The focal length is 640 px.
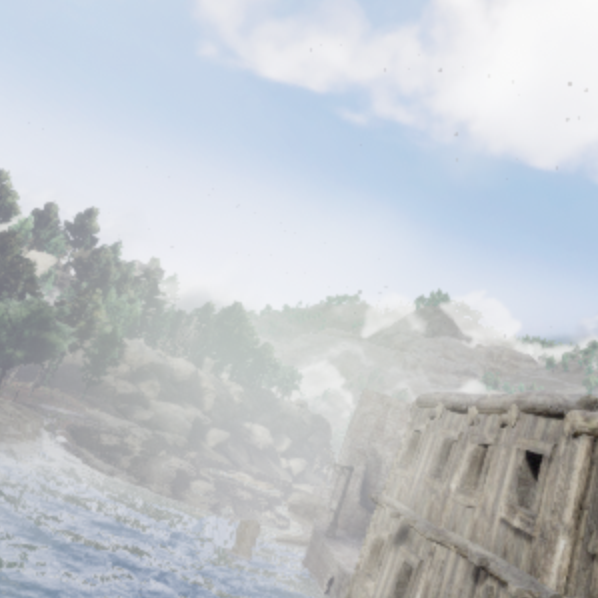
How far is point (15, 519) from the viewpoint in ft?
129

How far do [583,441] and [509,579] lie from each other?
98.6 inches

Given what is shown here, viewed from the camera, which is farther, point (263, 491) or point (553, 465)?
point (263, 491)

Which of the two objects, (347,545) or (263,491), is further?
(263,491)

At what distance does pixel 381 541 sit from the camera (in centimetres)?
1805

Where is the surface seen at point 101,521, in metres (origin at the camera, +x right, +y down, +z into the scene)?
(-11.08, 12.97, 45.25)

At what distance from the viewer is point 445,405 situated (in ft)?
55.0

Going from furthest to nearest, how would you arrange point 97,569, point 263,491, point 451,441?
1. point 263,491
2. point 97,569
3. point 451,441

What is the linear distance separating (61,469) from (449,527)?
153 feet

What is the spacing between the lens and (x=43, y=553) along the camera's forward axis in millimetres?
35224

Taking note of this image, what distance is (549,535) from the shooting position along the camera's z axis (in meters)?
10.2

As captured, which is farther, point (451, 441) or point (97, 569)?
point (97, 569)

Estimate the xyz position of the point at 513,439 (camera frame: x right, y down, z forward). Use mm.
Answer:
(4280, 2685, 12440)

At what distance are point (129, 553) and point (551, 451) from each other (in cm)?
3345

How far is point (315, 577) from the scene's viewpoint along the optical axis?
145 feet

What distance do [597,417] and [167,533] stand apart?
3969cm

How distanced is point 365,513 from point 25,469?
26817 millimetres

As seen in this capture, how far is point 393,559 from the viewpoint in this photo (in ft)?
54.0

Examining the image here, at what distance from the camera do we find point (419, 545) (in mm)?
15291

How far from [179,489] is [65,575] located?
1295 inches

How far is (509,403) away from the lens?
12998mm

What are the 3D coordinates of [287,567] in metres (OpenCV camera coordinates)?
(0.11, 16.69, 45.44)

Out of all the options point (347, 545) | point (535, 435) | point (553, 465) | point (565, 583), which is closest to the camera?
point (565, 583)
